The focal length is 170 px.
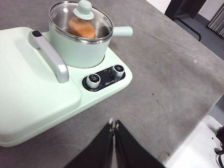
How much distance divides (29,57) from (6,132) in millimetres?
168

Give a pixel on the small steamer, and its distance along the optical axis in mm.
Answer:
(78, 49), 388 mm

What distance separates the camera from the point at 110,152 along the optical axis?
10.2 centimetres

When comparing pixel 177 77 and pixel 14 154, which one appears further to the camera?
pixel 177 77

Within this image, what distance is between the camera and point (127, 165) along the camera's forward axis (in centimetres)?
7.1

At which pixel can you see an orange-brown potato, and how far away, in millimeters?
(82, 28), 407 millimeters

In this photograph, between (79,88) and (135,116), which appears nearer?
(79,88)

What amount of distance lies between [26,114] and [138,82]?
1.143 ft

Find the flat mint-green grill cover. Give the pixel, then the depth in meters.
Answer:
(18, 85), 0.323 meters

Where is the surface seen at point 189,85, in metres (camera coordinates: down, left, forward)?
(0.005, -0.282, 0.617)

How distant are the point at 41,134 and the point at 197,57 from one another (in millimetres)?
709

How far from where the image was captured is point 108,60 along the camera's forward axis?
486 mm

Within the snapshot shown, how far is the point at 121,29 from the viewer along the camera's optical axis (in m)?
0.49

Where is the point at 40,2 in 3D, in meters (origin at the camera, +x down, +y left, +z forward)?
(-0.322, 0.279, 0.674)

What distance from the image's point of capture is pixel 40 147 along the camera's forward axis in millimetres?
348

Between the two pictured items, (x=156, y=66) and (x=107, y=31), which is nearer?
(x=107, y=31)

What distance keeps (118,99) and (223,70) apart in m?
0.56

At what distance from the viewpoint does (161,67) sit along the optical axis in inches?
25.12

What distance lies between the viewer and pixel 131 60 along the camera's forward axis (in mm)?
612

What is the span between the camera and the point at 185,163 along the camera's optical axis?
416 millimetres
